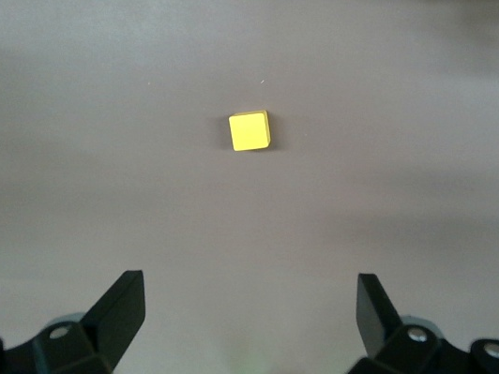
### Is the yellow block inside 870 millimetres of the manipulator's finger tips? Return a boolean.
true

